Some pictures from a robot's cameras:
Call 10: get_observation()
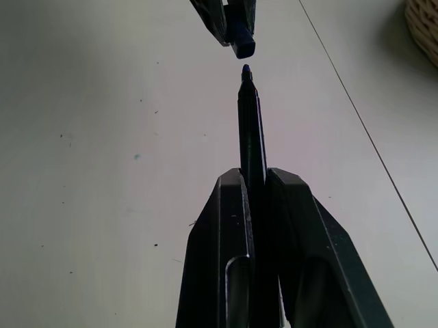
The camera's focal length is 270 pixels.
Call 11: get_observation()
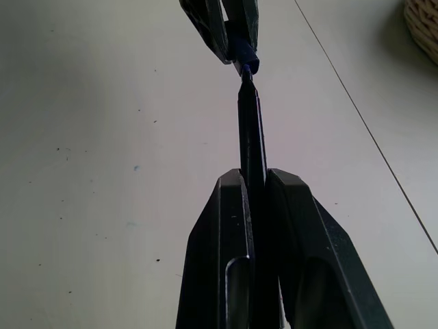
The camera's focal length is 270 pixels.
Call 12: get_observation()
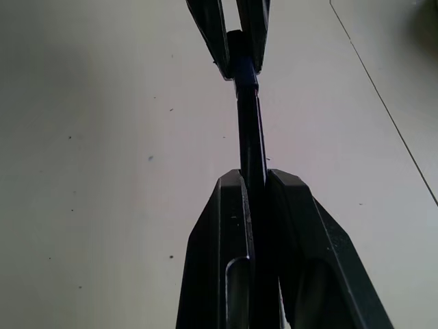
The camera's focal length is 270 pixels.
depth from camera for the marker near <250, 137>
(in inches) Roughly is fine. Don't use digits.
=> Four inches.
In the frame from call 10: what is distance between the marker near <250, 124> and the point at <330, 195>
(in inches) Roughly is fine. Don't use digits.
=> Six inches.
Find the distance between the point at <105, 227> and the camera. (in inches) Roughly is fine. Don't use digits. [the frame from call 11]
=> Seven inches.
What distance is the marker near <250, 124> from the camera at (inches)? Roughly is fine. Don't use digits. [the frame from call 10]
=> Four inches.
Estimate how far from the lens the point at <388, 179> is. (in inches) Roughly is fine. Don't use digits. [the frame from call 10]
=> Ten inches.
